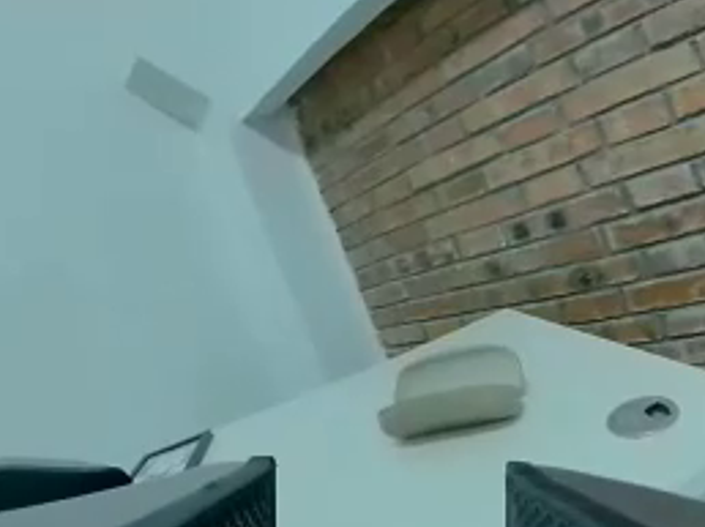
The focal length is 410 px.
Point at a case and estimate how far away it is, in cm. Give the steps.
Pixel: (452, 394)
Edge pixels: (385, 404), (522, 377)
Apparent size = √((522 − 385)² + (404 − 377)²) = 140 px
Actual size ≈ 15.7 cm
Distance = focal length × actual size ÷ apparent size = 410 × 15.7 ÷ 140 = 46.0 cm
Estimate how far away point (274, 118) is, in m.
1.101
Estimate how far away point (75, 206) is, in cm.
83.8
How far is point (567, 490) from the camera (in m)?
0.078
